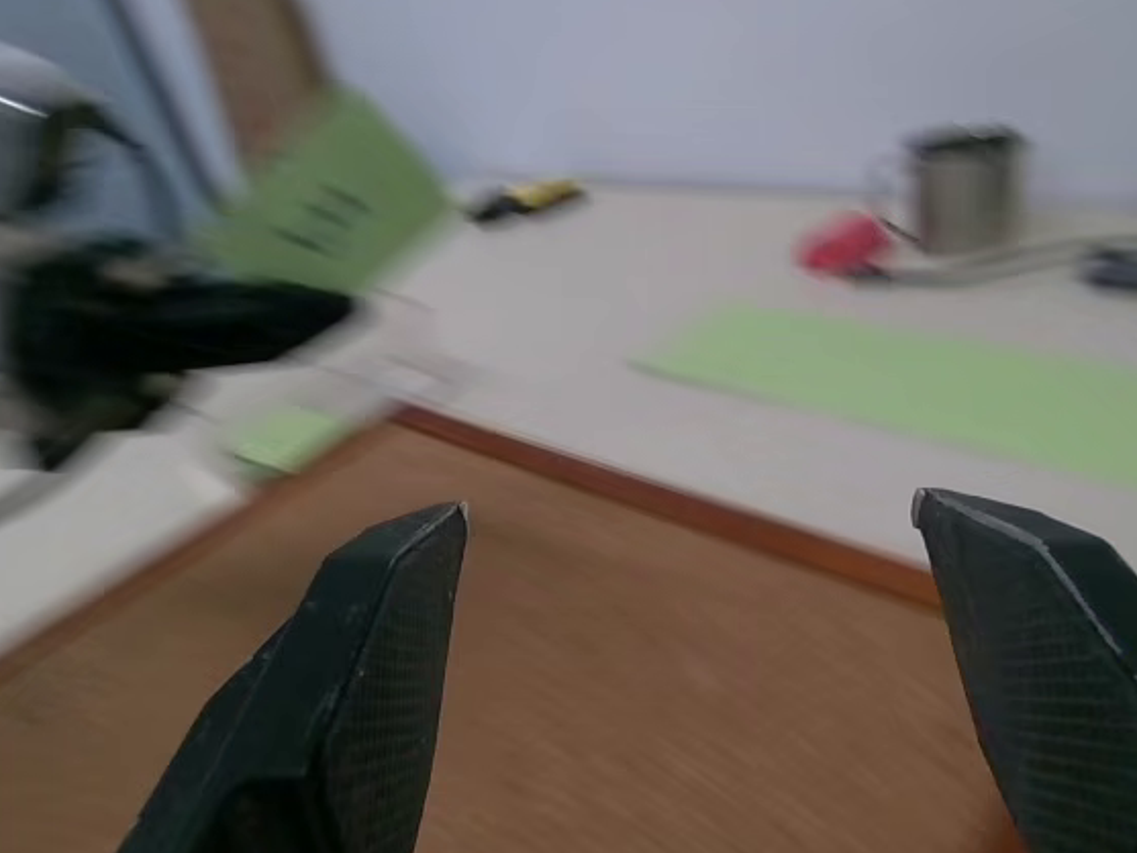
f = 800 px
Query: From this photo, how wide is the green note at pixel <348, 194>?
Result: About 6.4 centimetres
